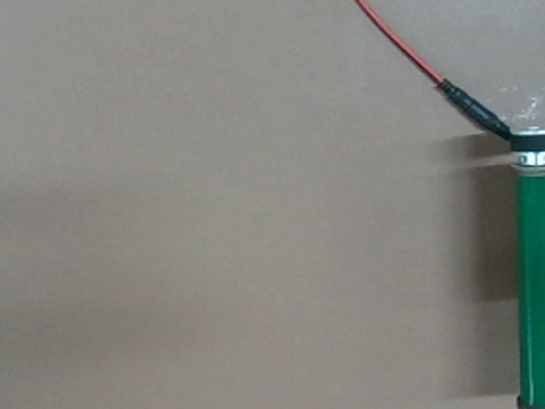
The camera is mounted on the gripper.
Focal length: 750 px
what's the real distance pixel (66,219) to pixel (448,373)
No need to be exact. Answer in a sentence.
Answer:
From pixel (66,219) to pixel (448,373) it is 0.29 m.
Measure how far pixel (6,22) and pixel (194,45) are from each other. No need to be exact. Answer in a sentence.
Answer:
Going straight from pixel (6,22) to pixel (194,45) covers 0.13 m.
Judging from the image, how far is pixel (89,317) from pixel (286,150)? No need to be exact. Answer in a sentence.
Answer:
Pixel (89,317) and pixel (286,150) sit about 0.19 m from each other.
